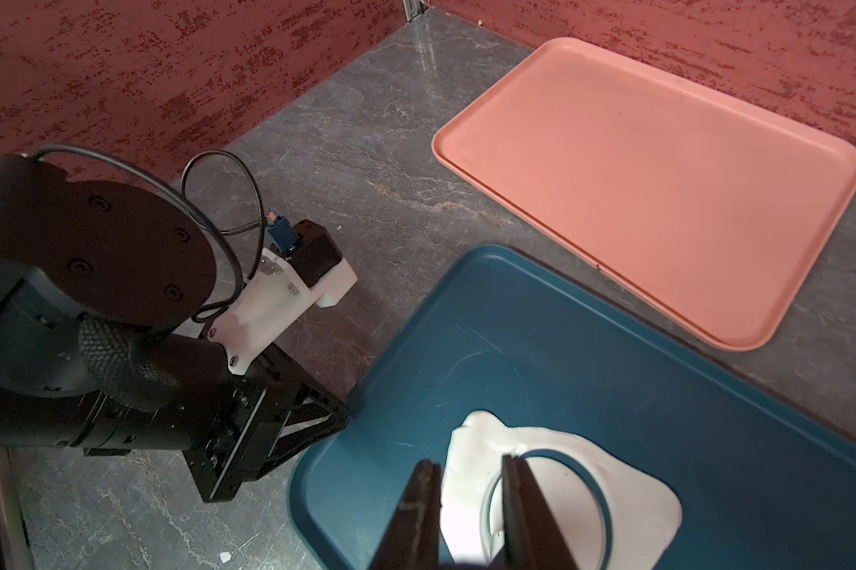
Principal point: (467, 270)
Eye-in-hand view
- camera frame is x right, y down, z forward. where is the white dough, in centimetres?
= (11.9, 15.2, 25.9)
